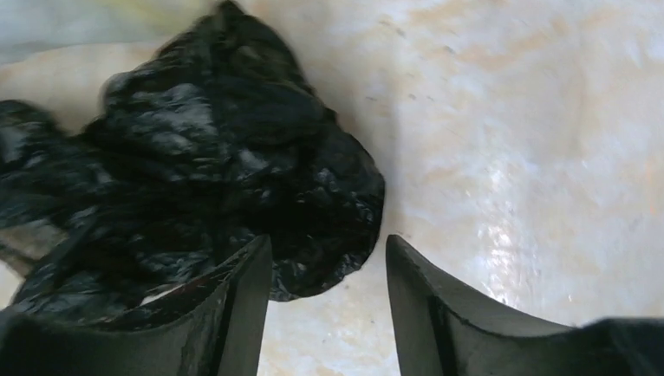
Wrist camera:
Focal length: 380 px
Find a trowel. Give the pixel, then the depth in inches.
I can't find the trowel in this picture.
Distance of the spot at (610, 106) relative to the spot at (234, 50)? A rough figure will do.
8 inches
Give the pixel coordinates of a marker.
I don't see a marker.
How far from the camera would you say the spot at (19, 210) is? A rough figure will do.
7 inches
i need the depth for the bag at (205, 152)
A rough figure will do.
7 inches
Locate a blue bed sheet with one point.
I don't see any blue bed sheet in this image.
